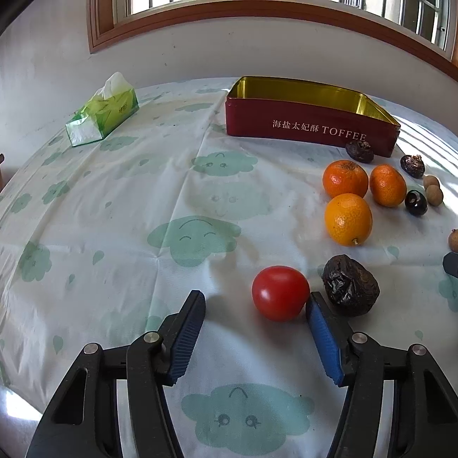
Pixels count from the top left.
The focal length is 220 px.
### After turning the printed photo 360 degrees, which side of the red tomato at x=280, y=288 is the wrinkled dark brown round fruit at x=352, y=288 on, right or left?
right

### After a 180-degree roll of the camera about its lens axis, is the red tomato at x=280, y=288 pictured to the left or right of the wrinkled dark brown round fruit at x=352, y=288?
right

